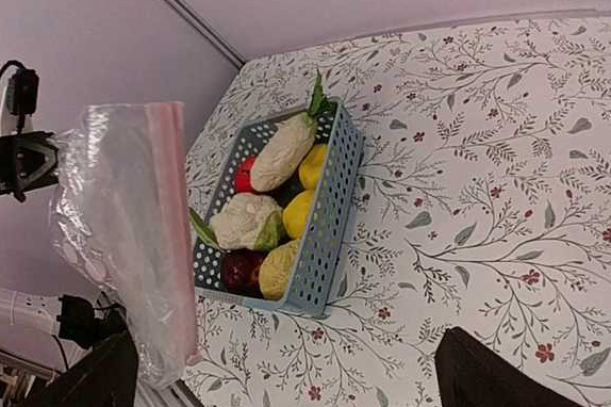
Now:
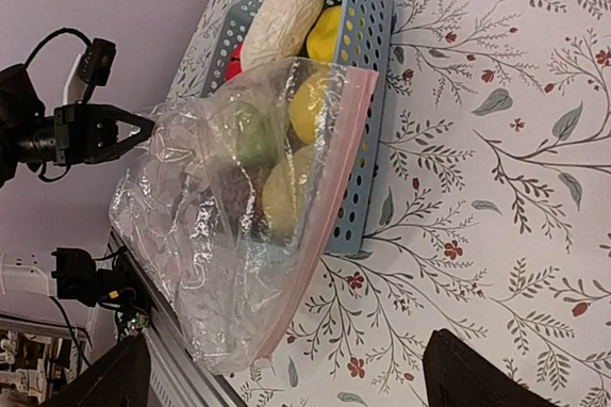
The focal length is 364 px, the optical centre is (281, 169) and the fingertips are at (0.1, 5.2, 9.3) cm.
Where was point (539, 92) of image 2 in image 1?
[449, 214]
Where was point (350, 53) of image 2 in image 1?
[329, 182]
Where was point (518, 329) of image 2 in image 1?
[425, 362]
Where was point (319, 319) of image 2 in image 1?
[289, 360]
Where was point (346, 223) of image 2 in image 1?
[315, 292]
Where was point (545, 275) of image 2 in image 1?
[442, 328]
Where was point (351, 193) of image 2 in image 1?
[320, 273]
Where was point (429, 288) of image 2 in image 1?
[367, 337]
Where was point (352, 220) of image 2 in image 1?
[320, 291]
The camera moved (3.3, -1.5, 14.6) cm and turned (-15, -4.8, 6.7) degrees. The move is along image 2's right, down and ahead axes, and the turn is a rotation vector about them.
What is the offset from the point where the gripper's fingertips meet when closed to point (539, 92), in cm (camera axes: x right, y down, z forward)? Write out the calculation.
In image 1: (449, 214)
Lens distortion: too large to triangulate
Depth ≈ 21.4 cm
Right of the camera ≈ 18.7 cm
Down from the camera ≈ -5.6 cm
From the fingertips = (right, down, depth) − fingertips = (18.7, -5.6, 21.4) − (0.1, 5.2, 9.3) = (18.6, -10.8, 12.1) cm
Is that point where the fingertips would close? no
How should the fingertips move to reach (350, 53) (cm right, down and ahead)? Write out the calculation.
In image 1: (329, 182)
Lens distortion: too large to triangulate
Depth ≈ 27.9 cm
Right of the camera ≈ 5.5 cm
Down from the camera ≈ -9.3 cm
From the fingertips = (right, down, depth) − fingertips = (5.5, -9.3, 27.9) − (0.1, 5.2, 9.3) = (5.4, -14.5, 18.6) cm
Is that point where the fingertips would close? no
